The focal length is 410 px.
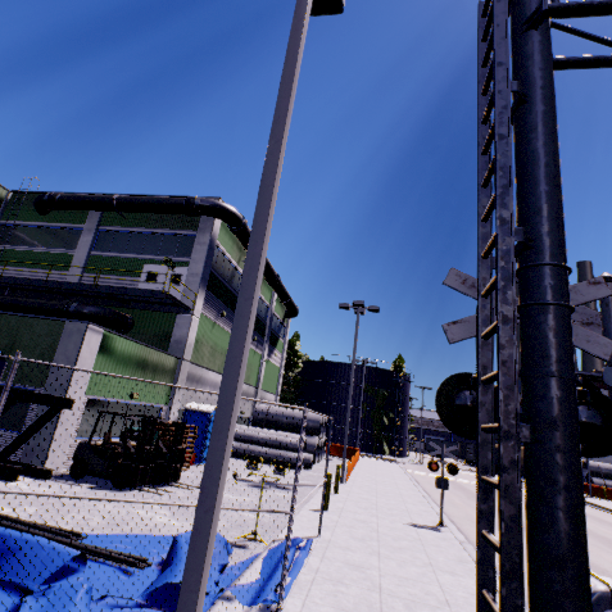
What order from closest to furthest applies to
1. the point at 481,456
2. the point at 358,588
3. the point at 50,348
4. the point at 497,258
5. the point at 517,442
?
1. the point at 517,442
2. the point at 497,258
3. the point at 481,456
4. the point at 358,588
5. the point at 50,348

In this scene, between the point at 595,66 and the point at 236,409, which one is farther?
the point at 595,66

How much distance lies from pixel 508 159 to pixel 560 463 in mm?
2920

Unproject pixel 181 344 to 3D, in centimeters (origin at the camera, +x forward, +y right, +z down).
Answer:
(2232, -689, 204)

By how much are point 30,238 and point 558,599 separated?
31.7 meters

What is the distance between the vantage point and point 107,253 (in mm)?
24994

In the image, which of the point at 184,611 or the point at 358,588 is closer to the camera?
the point at 184,611

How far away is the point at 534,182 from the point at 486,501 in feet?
10.7

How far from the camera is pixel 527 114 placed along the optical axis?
4691mm

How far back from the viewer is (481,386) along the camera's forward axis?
4492 mm

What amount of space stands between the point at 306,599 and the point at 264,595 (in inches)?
33.1

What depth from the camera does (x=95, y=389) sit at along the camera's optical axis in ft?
51.3

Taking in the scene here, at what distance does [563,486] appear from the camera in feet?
11.9

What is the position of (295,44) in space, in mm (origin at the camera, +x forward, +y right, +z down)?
(5232, -149, -3495)

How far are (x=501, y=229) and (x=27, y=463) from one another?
15.4 meters

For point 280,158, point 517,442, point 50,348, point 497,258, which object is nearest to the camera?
point 517,442

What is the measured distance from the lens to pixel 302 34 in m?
5.27

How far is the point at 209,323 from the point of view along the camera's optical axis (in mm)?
25668

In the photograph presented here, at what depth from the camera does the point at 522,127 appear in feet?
15.4

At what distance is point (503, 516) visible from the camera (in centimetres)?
346

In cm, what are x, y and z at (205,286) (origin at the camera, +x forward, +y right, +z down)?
(2402, -601, -121)

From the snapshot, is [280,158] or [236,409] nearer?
[236,409]

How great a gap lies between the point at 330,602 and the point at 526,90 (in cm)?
824
